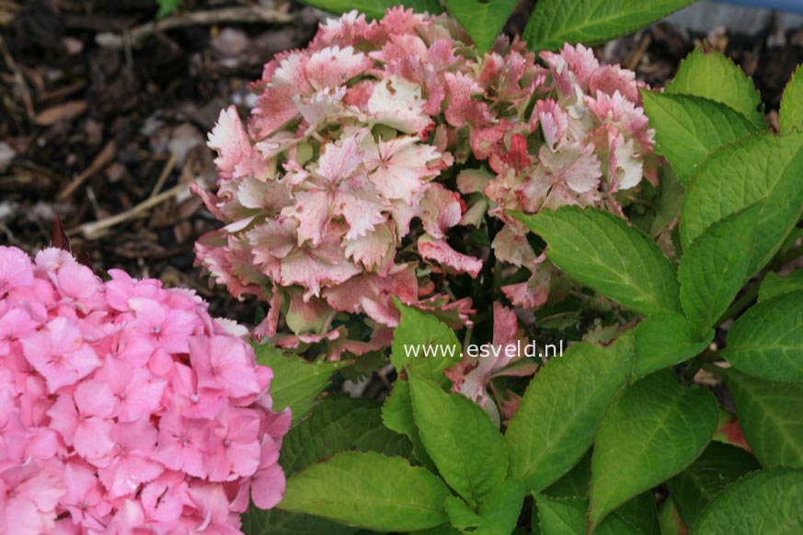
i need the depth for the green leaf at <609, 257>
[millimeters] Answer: 661
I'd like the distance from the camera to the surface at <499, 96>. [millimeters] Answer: 723
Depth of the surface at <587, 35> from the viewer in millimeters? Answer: 758
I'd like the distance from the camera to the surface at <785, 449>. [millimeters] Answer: 677
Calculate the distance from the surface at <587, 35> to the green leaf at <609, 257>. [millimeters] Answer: 148
